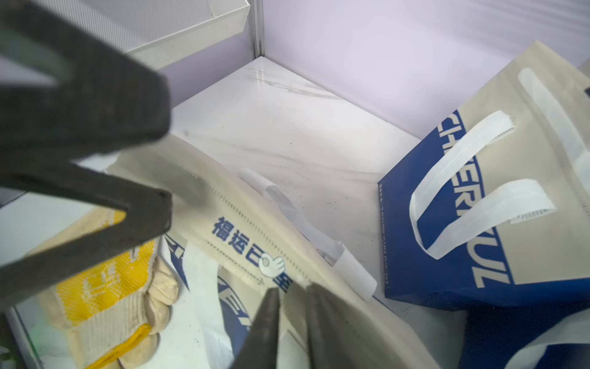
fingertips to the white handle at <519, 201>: 0.184 meters
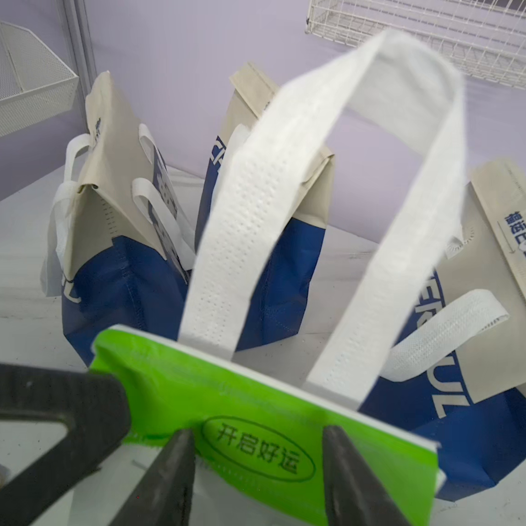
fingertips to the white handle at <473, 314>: 0.191 meters
